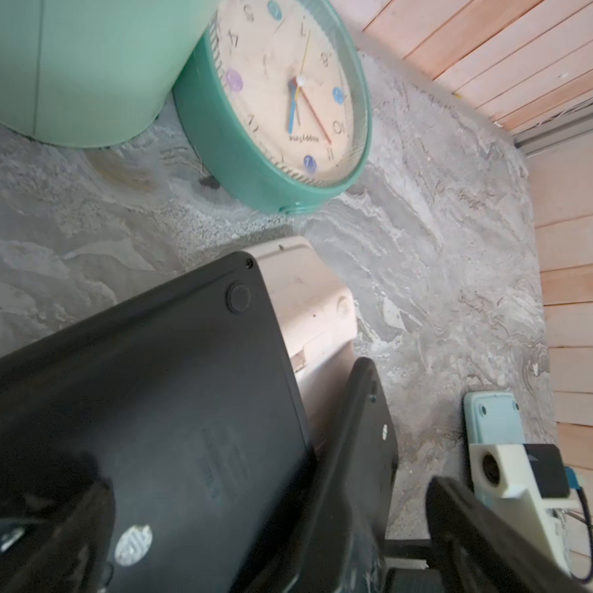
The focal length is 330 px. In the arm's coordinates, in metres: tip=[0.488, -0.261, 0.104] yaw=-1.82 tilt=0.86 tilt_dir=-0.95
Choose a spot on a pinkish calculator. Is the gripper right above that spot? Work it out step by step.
Pinkish calculator: pixel (311, 298)
Spot straight below the gripper: (213, 461)
Gap right in the image ≈ 0.066 m
Gap up in the image ≈ 0.066 m
Image right, in the arm's axes = (cos(yaw), sin(yaw)) = (cos(-1.82), sin(-1.82)) = (-0.247, -0.969)
Image up, in the arm's axes = (-sin(yaw), cos(yaw)) = (0.969, -0.247)
Move = gap right * image right + gap up * image up = 0.066 * (-0.247, -0.969) + 0.066 * (0.969, -0.247) = (0.048, -0.080) m
New position = tip + move = (0.488, -0.261) + (0.048, -0.080) = (0.536, -0.341) m
Distance to move = sqrt(0.048^2 + (-0.080)^2) = 0.093 m
Lined up (within 0.02 m)? 0.093 >= 0.02, so no
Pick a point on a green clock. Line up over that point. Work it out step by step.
Green clock: pixel (292, 92)
Spot straight below the gripper: (213, 461)
Gap right in the image ≈ 0.045 m
Gap up in the image ≈ 0.167 m
Image right, in the arm's axes = (cos(yaw), sin(yaw)) = (cos(-1.82), sin(-1.82)) = (-0.247, -0.969)
Image up, in the arm's axes = (-sin(yaw), cos(yaw)) = (0.969, -0.247)
Move = gap right * image right + gap up * image up = 0.045 * (-0.247, -0.969) + 0.167 * (0.969, -0.247) = (0.151, -0.085) m
New position = tip + move = (0.488, -0.261) + (0.151, -0.085) = (0.639, -0.346) m
Distance to move = sqrt(0.151^2 + (-0.085)^2) = 0.173 m
Lined up before the move (within 0.02 m)? 0.173 >= 0.02, so no
